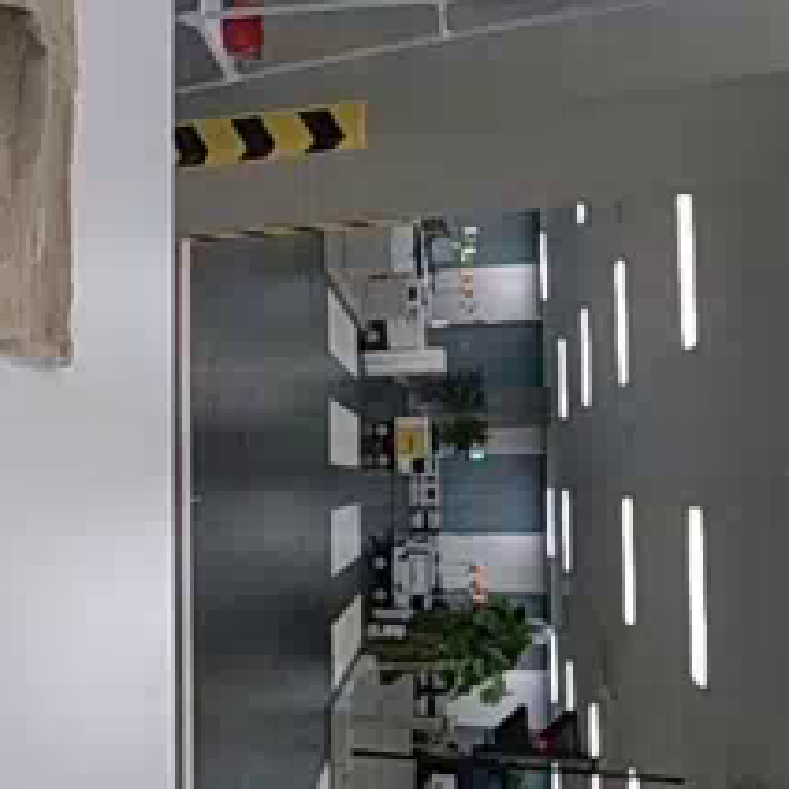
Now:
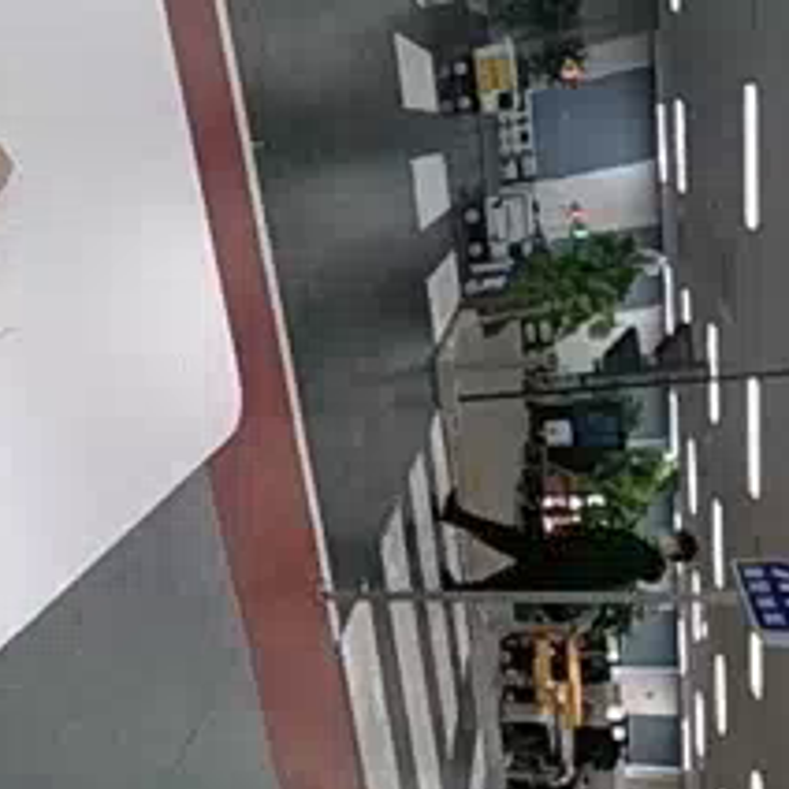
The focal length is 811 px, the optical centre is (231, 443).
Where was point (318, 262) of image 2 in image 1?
[232, 596]
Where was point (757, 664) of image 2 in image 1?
out of view
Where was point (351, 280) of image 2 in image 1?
[262, 626]
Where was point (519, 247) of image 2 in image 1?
[420, 600]
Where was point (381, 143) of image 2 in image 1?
[305, 488]
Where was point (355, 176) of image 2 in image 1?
[280, 525]
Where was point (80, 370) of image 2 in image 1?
out of view
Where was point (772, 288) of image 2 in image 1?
[649, 687]
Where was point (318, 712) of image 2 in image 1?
out of view
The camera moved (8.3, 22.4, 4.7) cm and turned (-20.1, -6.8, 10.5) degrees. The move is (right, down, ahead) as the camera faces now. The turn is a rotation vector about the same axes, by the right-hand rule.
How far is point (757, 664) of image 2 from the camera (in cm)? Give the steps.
Match in image 1: out of view, so can't triangulate
Depth by eye ≈ 860.0 cm
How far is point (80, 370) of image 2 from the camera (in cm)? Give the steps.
Match in image 1: out of view, so can't triangulate
Depth by eye ≈ 45.5 cm
